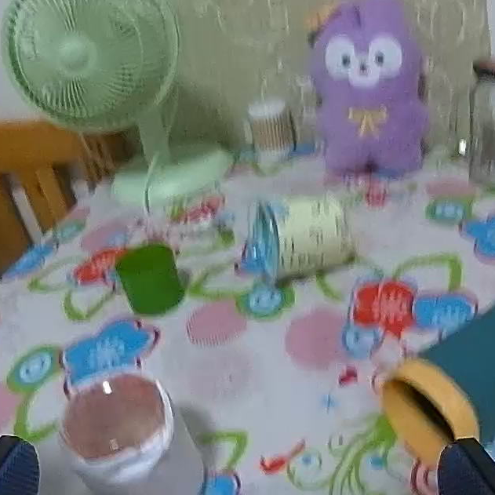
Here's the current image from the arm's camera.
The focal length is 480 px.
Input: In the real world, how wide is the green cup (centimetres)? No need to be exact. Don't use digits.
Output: five centimetres
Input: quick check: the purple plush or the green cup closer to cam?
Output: the green cup
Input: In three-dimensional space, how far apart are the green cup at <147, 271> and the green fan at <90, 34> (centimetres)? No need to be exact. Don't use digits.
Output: twenty-seven centimetres
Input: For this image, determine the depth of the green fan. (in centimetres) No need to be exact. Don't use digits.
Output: forty-four centimetres
